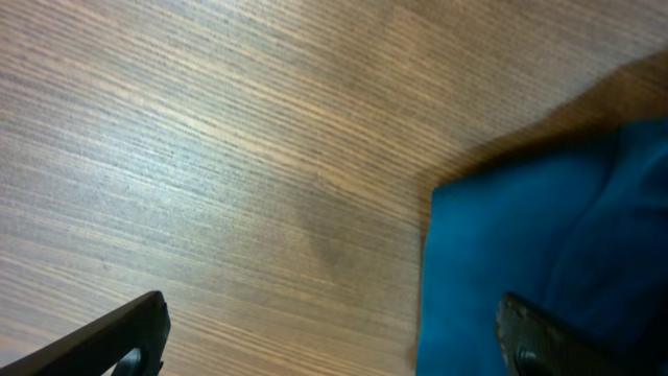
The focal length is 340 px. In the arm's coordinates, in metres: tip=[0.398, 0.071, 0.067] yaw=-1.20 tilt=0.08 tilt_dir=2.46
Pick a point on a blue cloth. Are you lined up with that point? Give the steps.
Blue cloth: pixel (548, 228)
Where the gripper would land: (344, 182)
Gap right in the image ≈ 0.099 m
Gap up in the image ≈ -0.018 m
Image right, in the arm's axes = (cos(yaw), sin(yaw)) = (cos(-1.20), sin(-1.20)) = (0.362, -0.932)
Image up, in the arm's axes = (-sin(yaw), cos(yaw)) = (0.932, 0.362)
Move = gap right * image right + gap up * image up = 0.099 * (0.362, -0.932) + (-0.018) * (0.932, 0.362) = (0.019, -0.099) m
New position = tip + move = (0.398, 0.071) + (0.019, -0.099) = (0.417, -0.028) m
Distance to move = sqrt(0.019^2 + (-0.099)^2) = 0.101 m
Lined up (within 0.02 m)? 0.101 >= 0.02, so no
